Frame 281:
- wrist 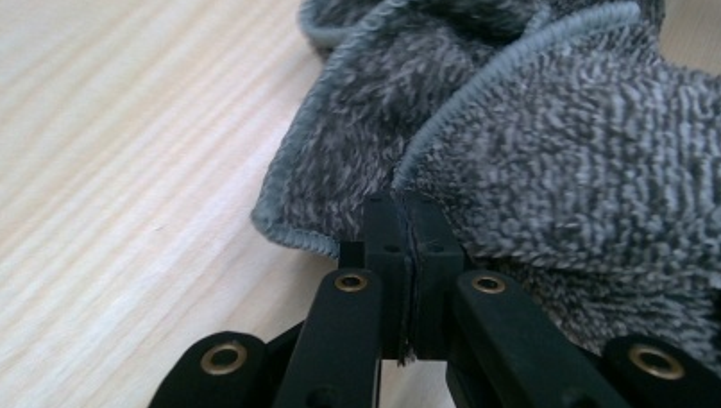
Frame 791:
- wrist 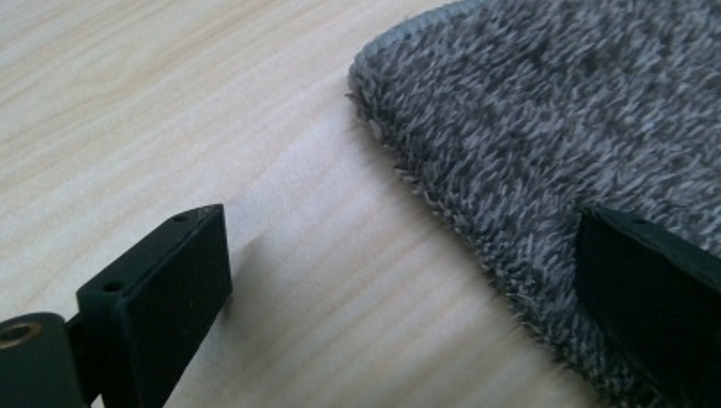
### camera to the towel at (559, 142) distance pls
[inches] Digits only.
3.6

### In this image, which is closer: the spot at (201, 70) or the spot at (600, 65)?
spot at (600, 65)

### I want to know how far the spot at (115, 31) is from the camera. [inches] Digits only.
5.1

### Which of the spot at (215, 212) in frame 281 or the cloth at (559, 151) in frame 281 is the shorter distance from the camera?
cloth at (559, 151) in frame 281

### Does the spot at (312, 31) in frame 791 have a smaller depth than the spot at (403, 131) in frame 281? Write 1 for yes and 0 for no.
0

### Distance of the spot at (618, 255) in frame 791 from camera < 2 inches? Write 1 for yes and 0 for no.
0

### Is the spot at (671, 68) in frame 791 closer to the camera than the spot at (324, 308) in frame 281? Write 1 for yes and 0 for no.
0

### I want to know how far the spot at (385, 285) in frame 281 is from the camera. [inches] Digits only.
3.0

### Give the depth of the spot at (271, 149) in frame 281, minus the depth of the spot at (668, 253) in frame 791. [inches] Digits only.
2.7

